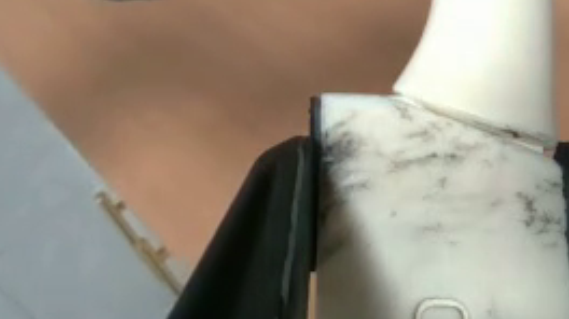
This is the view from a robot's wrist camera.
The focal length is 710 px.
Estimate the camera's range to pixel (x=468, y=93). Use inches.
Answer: Roughly 4.6 in.
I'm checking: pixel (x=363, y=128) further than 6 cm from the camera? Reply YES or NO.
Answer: YES
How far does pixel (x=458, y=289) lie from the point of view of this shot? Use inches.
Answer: I'd estimate 4.3 in.
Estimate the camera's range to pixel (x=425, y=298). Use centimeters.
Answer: Approximately 11.0 cm.
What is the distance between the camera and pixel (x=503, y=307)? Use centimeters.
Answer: 10.8 cm, roughly.
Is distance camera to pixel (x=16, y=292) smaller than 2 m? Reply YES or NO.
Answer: YES
